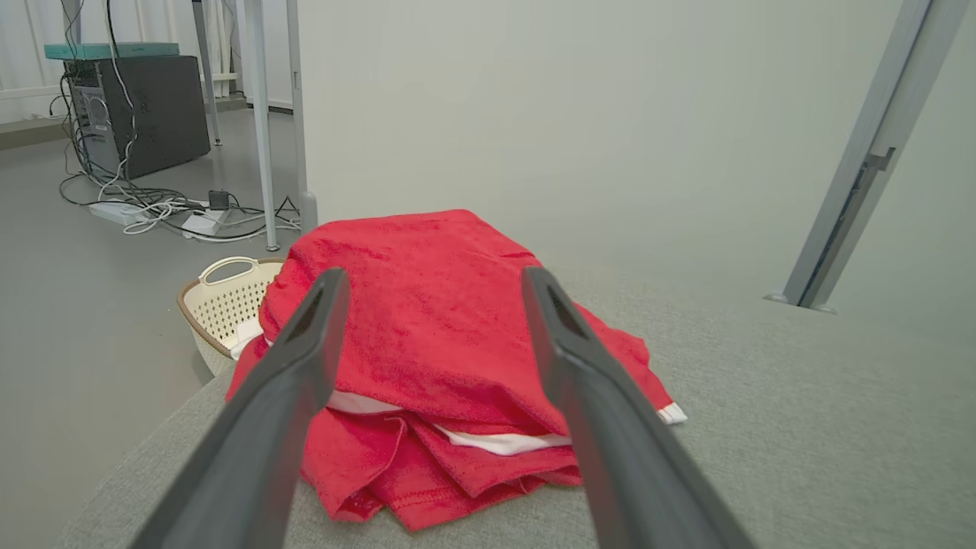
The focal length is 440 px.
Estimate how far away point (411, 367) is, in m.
0.234
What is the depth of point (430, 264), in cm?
28.0
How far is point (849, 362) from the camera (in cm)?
33.0
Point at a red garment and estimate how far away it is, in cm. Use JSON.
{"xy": [439, 359], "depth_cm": 23.4}
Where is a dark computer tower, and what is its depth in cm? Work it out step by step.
Location: (159, 76)
Opposite edges: (130, 58), (147, 173)
Size in the image = sqrt((147 - 130)^2 + (173 - 58)^2) = 116 px
Real size ≈ 41.7 cm
Depth = focal length * real size / size in the image = 440 * 41.7 / 116 = 158.2 cm
